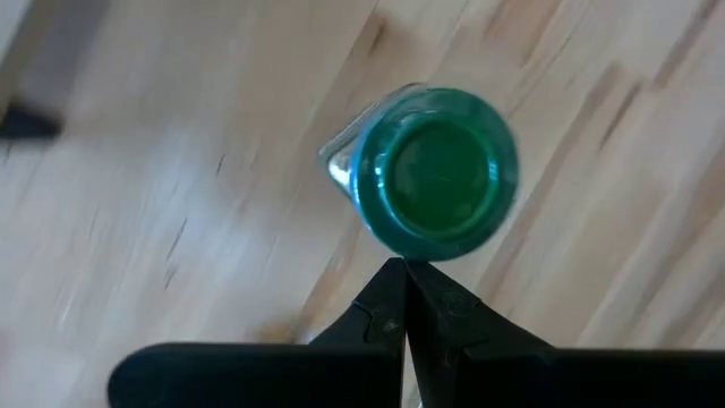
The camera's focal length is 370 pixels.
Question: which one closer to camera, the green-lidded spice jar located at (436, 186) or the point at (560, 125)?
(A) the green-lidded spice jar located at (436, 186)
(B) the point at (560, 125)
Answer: A

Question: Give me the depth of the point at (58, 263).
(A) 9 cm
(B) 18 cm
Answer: B

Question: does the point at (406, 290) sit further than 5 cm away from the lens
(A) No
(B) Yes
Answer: B

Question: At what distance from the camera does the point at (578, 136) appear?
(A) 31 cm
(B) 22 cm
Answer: B

